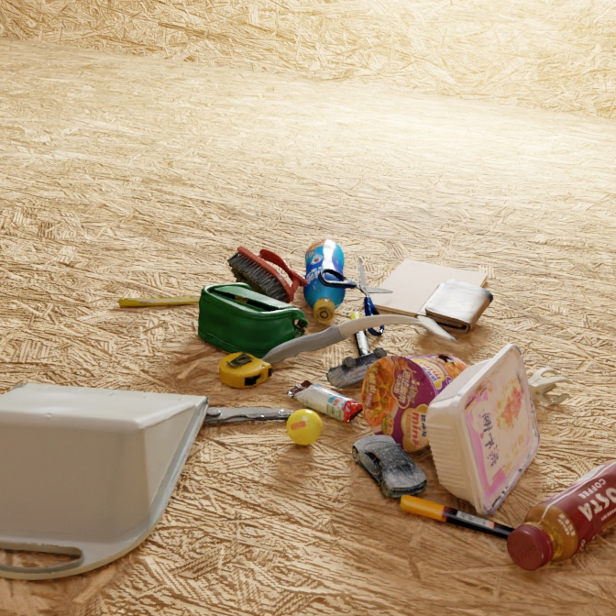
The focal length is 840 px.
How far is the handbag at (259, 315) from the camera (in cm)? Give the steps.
Edge pixels: (201, 289), (303, 334)
Real span across the view ≈ 15.3 cm
Span in the image = √((303 − 201)² + (334 − 289)²) = 111 px
Depth = focal length × real span / span in the image = 840 × 15.3 / 111 = 115.8 cm
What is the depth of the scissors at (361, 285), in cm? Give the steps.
Edge pixels: (321, 269), (383, 333)
Real span across the view ≈ 13.0 cm
Span in the image = √((383 − 321)² + (333 − 269)²) = 89 px
Depth = focal length × real span / span in the image = 840 × 13.0 / 89 = 122.7 cm
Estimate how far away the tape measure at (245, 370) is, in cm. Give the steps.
Edge pixels: (218, 370), (272, 370)
Real span across the view ≈ 6.8 cm
Span in the image = 272 − 218 = 54 px
Depth = focal length × real span / span in the image = 840 × 6.8 / 54 = 105.8 cm
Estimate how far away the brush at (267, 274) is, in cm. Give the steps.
Edge pixels: (238, 247), (304, 285)
Real span across the view ≈ 11.5 cm
Span in the image = √((304 − 238)² + (285 − 247)²) = 76 px
Depth = focal length × real span / span in the image = 840 × 11.5 / 76 = 127.1 cm
